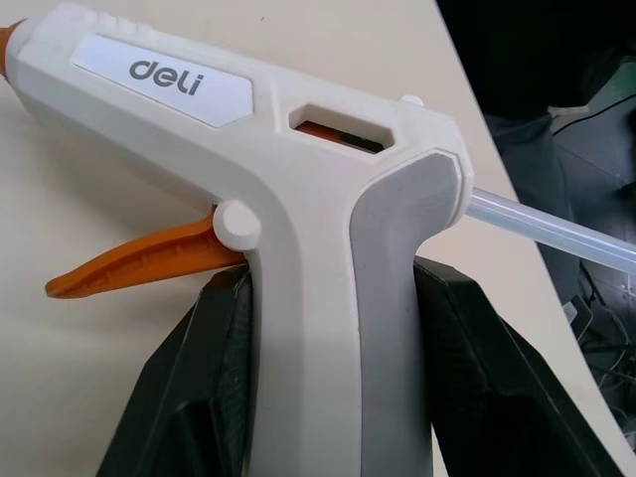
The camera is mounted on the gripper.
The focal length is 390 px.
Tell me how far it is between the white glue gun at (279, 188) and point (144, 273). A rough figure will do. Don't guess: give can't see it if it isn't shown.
That's roughly 4cm.

